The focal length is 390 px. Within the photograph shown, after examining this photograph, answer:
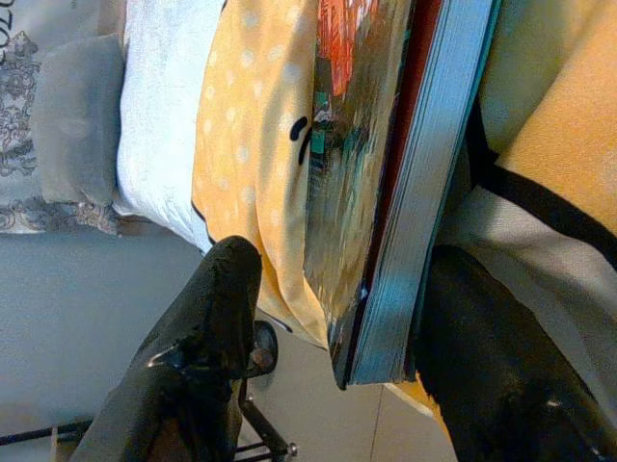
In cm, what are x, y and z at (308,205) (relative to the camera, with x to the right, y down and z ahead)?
(-0.1, -1.2, 21.8)

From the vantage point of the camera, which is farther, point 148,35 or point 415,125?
point 148,35

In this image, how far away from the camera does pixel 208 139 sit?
1.037 feet

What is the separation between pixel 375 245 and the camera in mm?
83

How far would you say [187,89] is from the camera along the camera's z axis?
49.5 cm

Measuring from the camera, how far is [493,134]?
3.57 inches

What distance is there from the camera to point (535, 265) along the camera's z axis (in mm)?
89

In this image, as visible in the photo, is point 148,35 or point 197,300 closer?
point 197,300

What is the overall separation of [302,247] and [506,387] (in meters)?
0.17

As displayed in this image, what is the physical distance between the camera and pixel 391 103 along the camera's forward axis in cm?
7.9

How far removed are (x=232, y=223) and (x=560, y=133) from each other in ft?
0.77

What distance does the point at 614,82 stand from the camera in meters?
0.07

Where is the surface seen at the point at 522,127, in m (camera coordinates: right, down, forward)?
(0.048, -0.023, 0.088)

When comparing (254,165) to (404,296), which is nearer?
(404,296)

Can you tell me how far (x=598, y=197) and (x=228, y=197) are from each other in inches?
9.68

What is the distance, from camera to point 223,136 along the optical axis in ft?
0.94

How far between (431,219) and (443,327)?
2.2 centimetres
